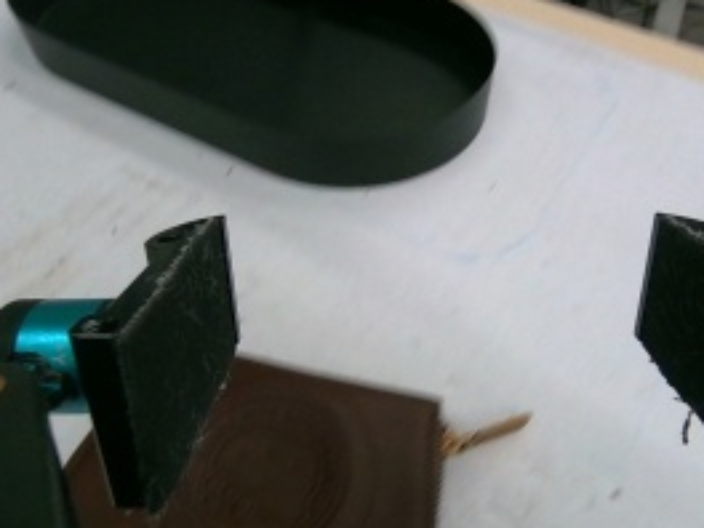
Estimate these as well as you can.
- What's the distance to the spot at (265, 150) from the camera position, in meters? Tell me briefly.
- The camera is 0.276 m from the spot at (265, 150).
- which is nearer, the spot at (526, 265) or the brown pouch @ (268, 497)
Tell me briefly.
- Closer: the brown pouch @ (268, 497)
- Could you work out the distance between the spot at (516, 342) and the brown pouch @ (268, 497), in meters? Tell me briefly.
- Roughly 0.109 m in a straight line.
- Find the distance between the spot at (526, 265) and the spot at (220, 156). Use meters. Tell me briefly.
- Close to 0.159 m.
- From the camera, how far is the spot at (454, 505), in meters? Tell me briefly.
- 0.181 m or so.
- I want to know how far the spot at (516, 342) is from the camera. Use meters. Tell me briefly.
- 0.220 m.
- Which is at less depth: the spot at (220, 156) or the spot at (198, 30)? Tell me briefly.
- Pretty sure it's the spot at (220, 156).
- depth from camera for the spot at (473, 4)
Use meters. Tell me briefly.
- Roughly 0.400 m.
